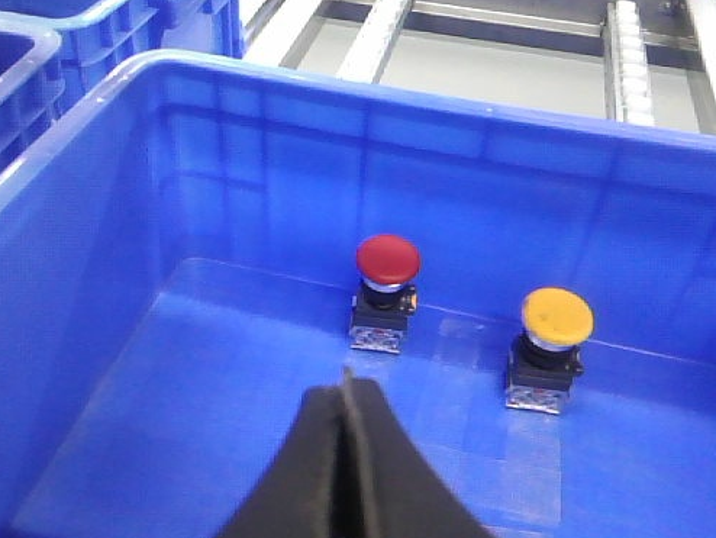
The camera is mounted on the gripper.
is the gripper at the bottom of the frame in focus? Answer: No, it's blurry.
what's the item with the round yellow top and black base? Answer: a yellow push button
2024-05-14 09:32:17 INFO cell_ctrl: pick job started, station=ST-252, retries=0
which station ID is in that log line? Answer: The station ID is ST-252.
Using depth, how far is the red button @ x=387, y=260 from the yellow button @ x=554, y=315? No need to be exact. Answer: About 99 millimetres
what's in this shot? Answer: A wrist or gripper camera view into a blue plastic bin holding two push buttons, one red and one yellow, with a dark gripper in the foreground.
